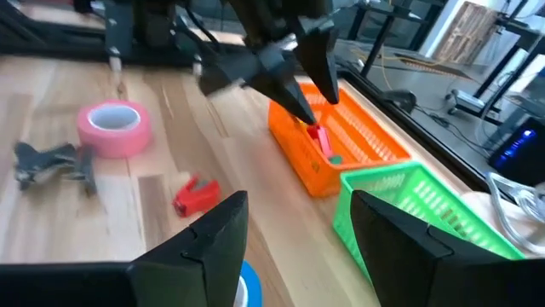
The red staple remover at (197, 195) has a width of 1.5 in.
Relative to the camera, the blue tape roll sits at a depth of 6.9 in.
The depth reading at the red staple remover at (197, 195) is 8.9 in.
